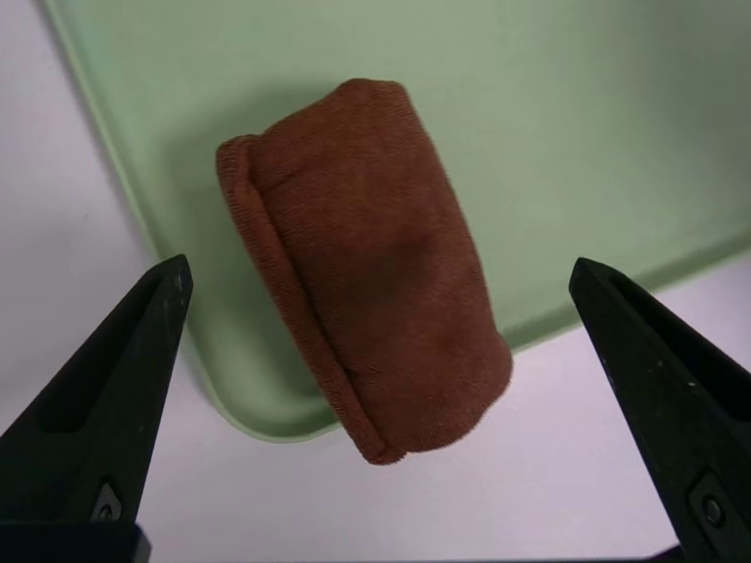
**Can you estimate how wide the reddish-brown terry cloth actually is? Tell me briefly.**
The reddish-brown terry cloth is approximately 71 millimetres in width.

**what depth is the reddish-brown terry cloth at
Use a full sentence.**
The camera depth at the reddish-brown terry cloth is 159 millimetres.

